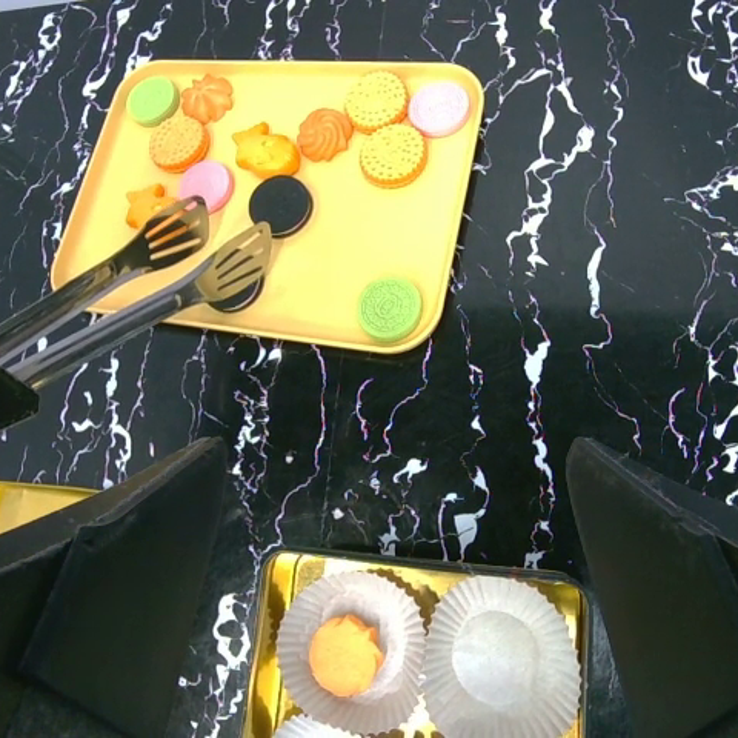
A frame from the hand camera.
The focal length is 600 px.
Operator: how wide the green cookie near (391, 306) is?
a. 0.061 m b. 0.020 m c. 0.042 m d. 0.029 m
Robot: c. 0.042 m
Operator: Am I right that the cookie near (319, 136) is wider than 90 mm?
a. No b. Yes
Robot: a. No
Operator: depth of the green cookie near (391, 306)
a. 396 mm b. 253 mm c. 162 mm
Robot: a. 396 mm
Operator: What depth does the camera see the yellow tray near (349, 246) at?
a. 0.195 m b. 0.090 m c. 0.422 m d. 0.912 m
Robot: c. 0.422 m
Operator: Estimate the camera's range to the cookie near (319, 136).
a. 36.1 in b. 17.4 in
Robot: b. 17.4 in
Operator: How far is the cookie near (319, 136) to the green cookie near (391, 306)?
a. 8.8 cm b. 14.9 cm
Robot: b. 14.9 cm
